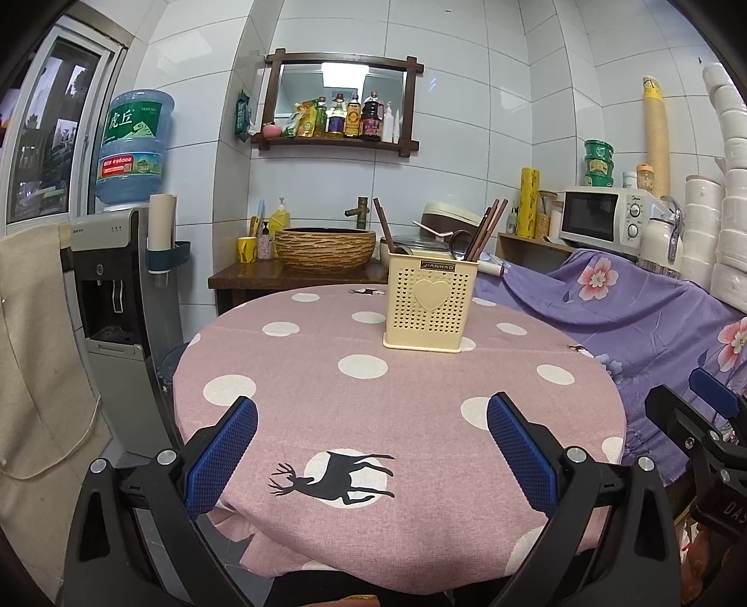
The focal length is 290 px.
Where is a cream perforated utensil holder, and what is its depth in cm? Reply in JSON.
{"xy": [429, 293], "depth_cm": 43.5}
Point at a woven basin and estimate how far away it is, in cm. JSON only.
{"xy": [312, 249], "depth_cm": 90.3}
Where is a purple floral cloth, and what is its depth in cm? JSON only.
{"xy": [595, 302], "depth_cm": 70.0}
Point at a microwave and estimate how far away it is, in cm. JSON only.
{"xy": [600, 218], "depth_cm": 79.6}
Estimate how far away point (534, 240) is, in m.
1.12
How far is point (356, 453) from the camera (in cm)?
24.8
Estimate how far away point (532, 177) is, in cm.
113.7
